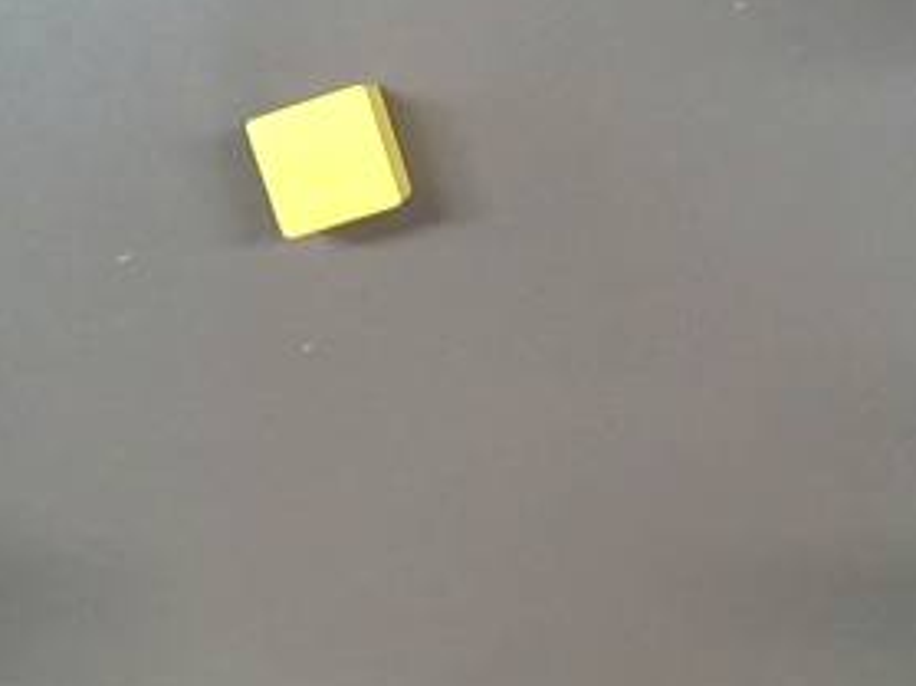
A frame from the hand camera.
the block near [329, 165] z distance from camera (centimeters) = 50
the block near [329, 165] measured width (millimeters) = 55
